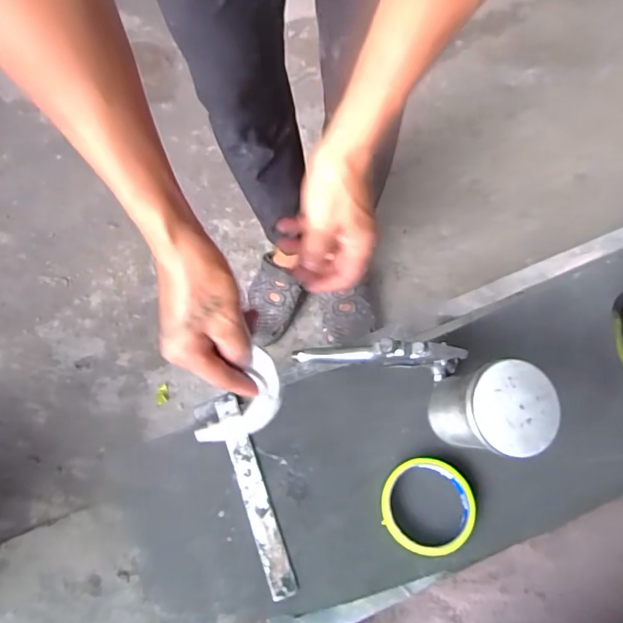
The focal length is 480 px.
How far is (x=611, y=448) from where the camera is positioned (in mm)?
520

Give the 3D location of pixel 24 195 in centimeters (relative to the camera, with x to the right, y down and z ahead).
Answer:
(-67.9, -27.5, 113.4)

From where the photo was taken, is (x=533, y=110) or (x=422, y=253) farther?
(x=533, y=110)

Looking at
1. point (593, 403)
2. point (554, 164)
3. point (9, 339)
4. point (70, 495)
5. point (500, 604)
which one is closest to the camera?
point (593, 403)

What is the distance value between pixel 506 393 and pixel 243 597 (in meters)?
0.315

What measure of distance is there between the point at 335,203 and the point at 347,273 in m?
0.073

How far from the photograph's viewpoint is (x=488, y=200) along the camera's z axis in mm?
1089

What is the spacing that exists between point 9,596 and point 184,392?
0.409m

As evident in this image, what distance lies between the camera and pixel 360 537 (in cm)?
48.5

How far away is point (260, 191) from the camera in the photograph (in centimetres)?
74.6

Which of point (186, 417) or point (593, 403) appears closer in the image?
point (593, 403)

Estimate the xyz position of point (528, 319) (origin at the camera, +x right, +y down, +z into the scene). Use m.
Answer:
(0.265, 0.010, 0.585)

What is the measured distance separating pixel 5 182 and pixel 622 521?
147.3 centimetres

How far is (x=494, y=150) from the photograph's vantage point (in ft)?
3.833

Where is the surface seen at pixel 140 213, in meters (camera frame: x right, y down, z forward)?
(-0.122, -0.070, 0.343)

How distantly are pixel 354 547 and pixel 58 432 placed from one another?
0.649m

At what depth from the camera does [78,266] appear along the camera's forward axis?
1.018 m

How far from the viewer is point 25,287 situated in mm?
1011

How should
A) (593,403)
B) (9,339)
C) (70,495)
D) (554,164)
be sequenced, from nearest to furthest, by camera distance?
(593,403) < (70,495) < (9,339) < (554,164)

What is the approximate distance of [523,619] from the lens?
29.08 inches

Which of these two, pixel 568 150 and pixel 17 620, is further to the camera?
pixel 568 150

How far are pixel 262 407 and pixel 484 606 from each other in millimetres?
578

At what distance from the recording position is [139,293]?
988 millimetres
